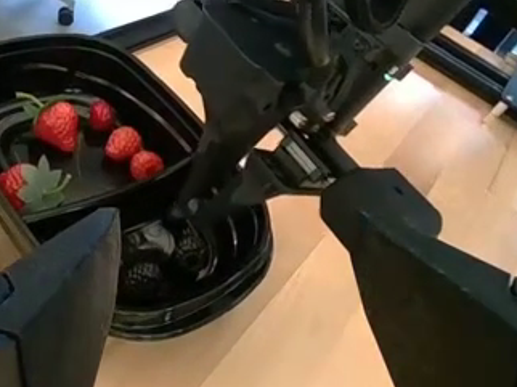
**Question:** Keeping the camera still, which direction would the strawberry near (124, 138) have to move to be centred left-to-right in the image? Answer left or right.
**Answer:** Right.

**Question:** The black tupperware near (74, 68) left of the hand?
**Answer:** Yes.

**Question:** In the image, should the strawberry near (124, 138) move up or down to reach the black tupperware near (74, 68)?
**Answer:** Up.

